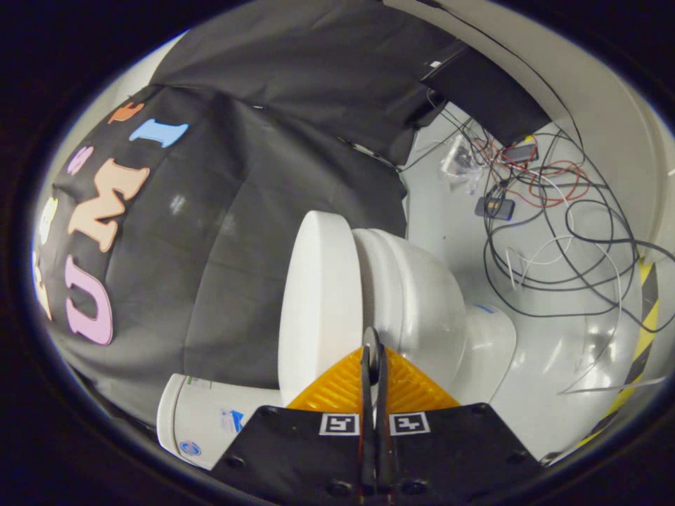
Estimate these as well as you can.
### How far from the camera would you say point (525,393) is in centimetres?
21.3 cm

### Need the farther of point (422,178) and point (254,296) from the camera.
point (422,178)

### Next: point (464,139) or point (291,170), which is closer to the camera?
point (464,139)

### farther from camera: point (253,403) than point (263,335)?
no

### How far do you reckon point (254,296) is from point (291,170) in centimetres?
53.7 cm

